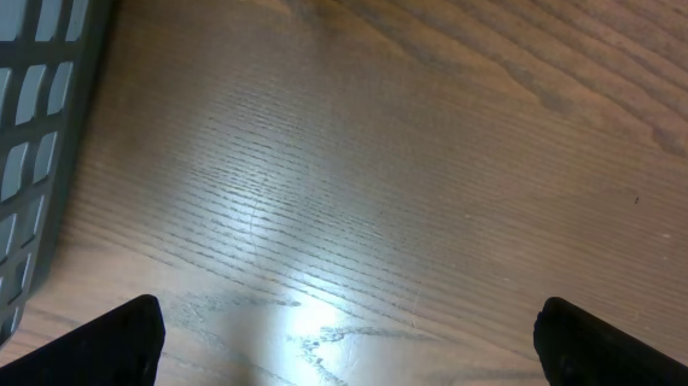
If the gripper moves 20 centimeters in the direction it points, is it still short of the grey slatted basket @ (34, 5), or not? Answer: no
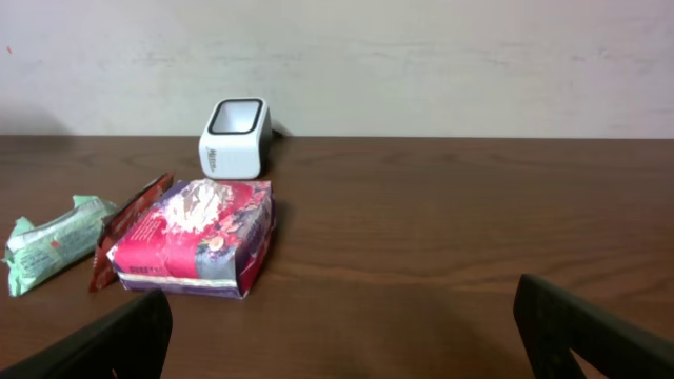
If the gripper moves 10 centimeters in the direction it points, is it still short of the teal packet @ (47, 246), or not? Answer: yes
